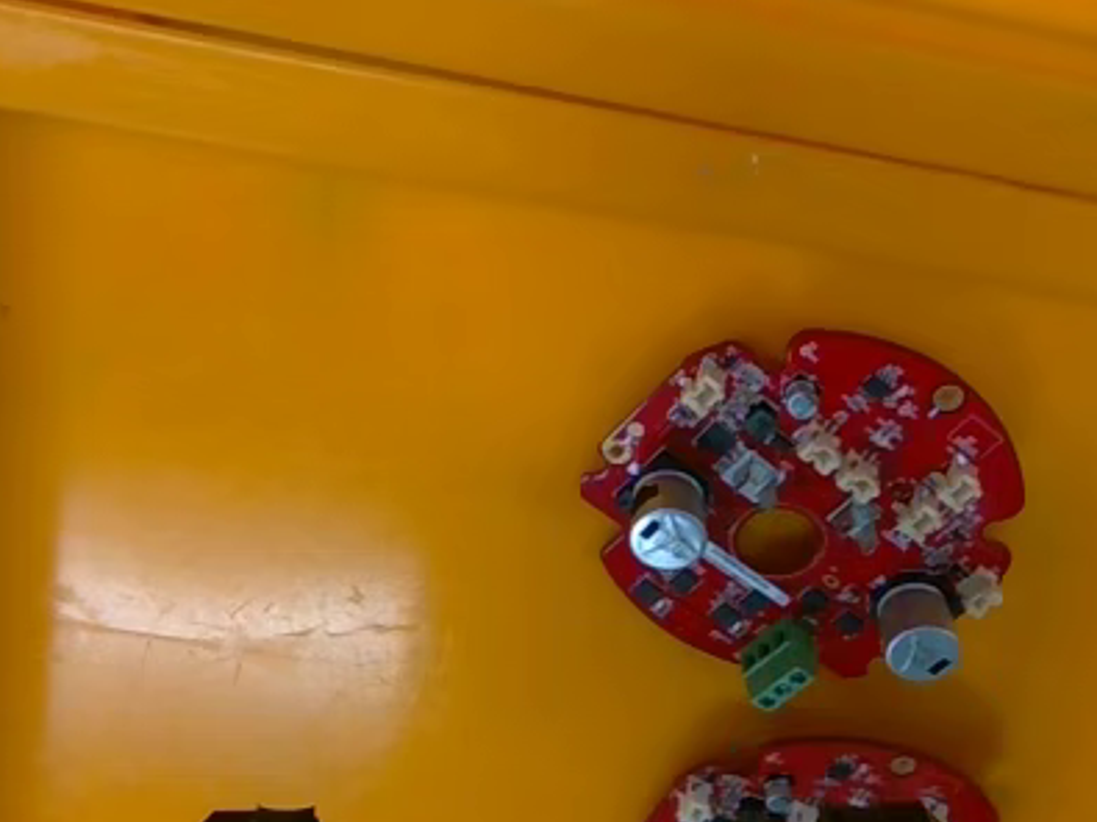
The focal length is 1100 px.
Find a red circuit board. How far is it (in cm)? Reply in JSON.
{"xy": [920, 437], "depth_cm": 22.7}
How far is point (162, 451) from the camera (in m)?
0.242
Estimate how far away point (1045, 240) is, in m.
0.159
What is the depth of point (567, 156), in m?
0.154
